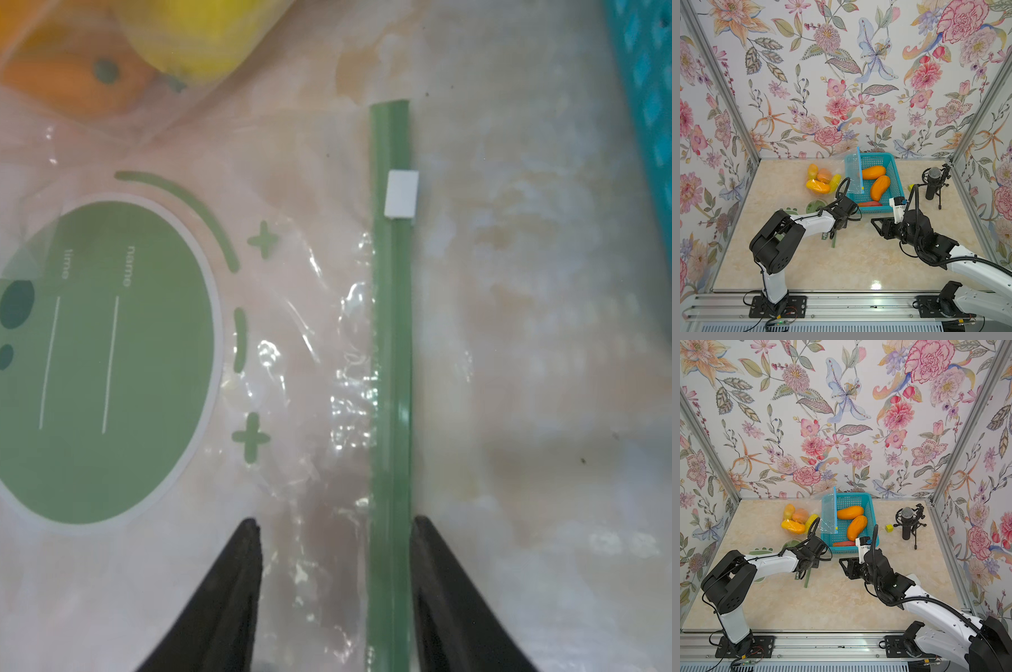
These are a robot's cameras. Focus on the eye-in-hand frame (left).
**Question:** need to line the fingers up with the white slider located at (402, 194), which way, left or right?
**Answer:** Right.

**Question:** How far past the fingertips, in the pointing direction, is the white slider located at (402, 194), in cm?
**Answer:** 6 centimeters.

